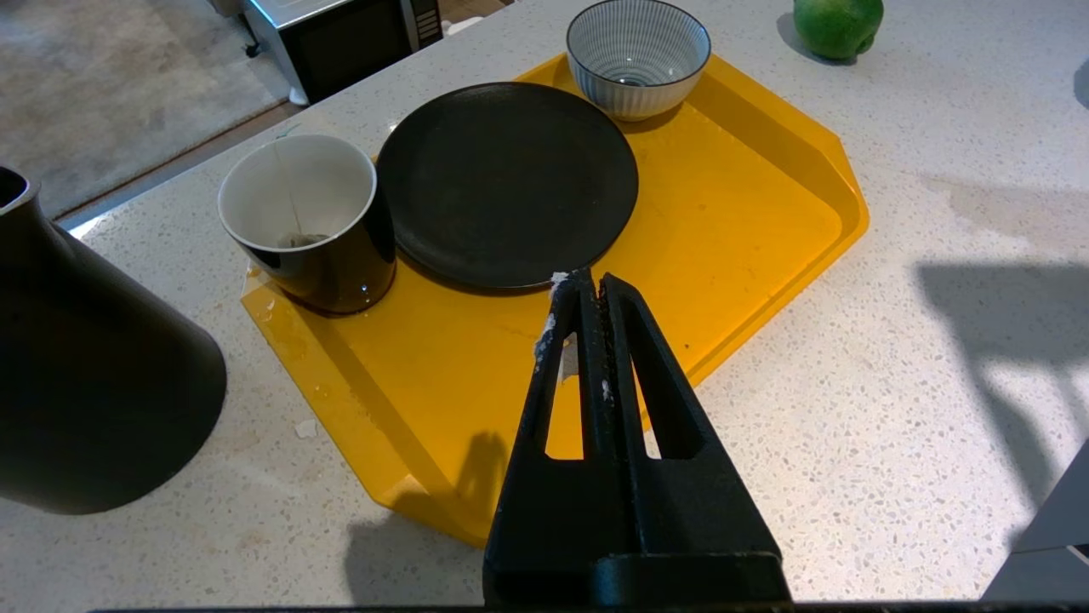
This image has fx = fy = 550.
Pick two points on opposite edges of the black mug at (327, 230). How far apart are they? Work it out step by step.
Actual span: about 11.8 cm
Edge pixels: (259, 148), (382, 297)
Apparent span = sqrt((382 - 259)^2 + (297 - 148)^2) = 193 px
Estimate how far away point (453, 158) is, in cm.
44.2
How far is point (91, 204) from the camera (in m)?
1.605
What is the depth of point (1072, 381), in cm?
37.1
